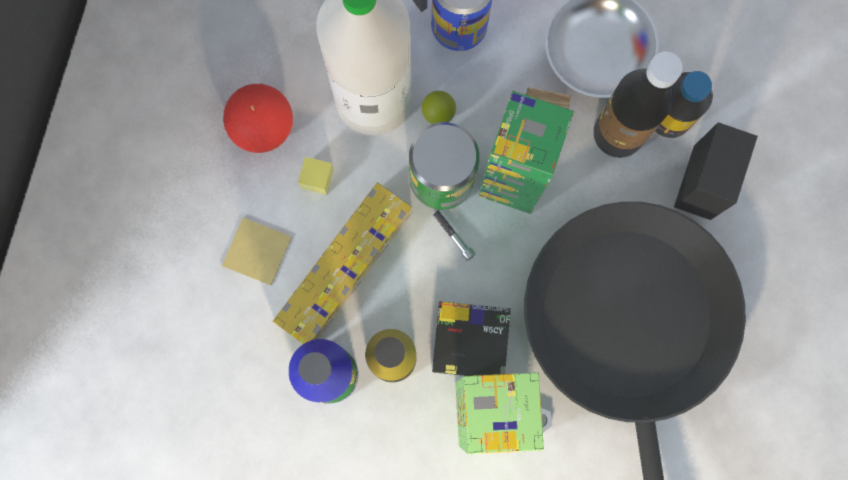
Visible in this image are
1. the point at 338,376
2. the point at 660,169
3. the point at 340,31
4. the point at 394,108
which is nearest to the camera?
the point at 340,31

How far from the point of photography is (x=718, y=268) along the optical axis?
1141mm

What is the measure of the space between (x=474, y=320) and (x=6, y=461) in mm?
534

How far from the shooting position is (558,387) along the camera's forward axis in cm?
110.3

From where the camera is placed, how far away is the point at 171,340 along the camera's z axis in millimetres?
1154

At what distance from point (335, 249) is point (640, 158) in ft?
1.20

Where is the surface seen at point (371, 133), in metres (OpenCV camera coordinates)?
(-0.060, -0.122, 1.182)

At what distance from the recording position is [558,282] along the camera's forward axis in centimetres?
116.3

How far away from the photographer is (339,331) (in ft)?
3.79

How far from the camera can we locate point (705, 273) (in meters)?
1.16

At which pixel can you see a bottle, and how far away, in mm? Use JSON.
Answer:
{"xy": [391, 355], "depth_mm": 1022}

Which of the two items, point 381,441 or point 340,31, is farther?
point 381,441

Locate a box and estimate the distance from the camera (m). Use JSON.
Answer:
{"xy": [525, 152], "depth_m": 0.987}

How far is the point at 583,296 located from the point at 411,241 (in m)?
0.20

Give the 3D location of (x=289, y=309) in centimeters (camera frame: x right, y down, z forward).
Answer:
(-14.6, 7.5, 112.4)

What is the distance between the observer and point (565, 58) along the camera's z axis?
1.20 m

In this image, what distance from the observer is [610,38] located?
121.0 cm

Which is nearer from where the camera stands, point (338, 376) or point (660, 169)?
point (338, 376)

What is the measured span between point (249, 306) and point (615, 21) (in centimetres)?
53.6
